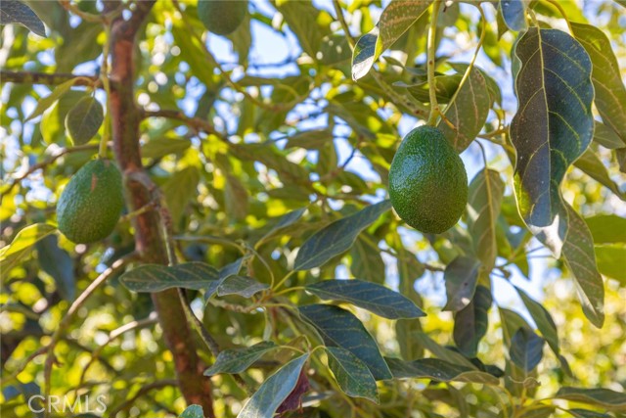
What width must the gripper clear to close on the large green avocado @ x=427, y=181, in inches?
2.8

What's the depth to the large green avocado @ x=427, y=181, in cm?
103.6

